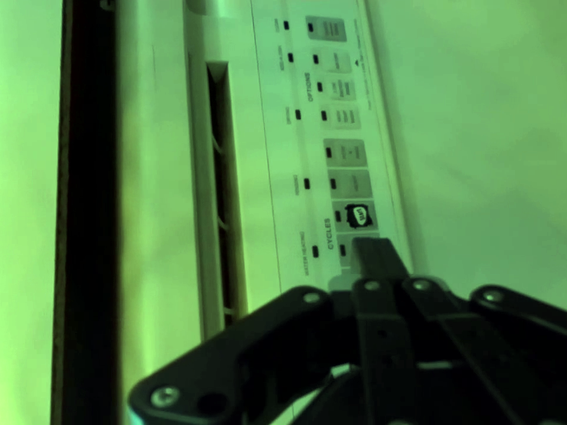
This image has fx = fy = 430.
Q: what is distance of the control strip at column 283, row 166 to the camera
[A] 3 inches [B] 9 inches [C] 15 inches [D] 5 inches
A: [B]
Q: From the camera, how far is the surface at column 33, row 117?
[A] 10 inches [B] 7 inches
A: [B]
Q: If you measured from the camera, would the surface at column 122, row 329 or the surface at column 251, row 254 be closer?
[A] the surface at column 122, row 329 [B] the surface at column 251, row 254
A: [A]
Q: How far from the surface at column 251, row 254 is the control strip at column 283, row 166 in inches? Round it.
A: 2 inches
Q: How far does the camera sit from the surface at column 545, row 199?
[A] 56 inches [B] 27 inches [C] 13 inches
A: [C]
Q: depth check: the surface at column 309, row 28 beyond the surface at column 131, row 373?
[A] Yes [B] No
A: [A]
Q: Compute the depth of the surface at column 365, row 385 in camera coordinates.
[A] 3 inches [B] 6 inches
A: [A]
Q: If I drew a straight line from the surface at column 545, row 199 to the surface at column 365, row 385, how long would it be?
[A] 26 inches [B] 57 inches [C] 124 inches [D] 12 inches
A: [D]
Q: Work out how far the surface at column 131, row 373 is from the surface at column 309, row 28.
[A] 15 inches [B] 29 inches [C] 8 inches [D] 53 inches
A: [C]
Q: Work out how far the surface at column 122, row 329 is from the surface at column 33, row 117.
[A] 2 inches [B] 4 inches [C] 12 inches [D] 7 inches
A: [B]
